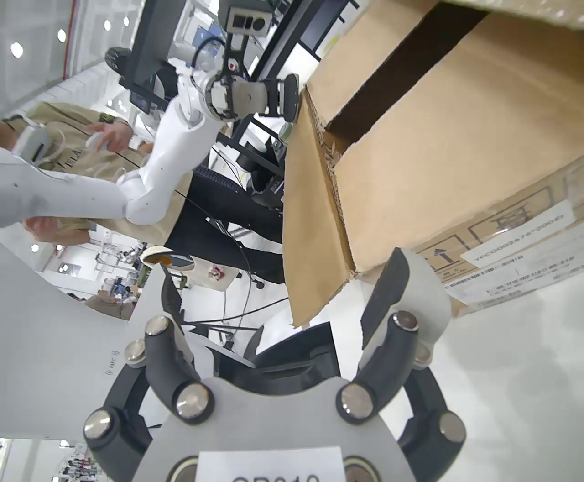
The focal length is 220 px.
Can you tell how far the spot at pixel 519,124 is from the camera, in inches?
3.5 in
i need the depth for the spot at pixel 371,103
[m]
0.308 m
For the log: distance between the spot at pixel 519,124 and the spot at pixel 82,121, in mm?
1085 mm
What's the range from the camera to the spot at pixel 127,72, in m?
0.547 m
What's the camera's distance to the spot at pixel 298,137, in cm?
29.3 cm
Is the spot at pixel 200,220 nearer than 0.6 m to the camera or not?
No
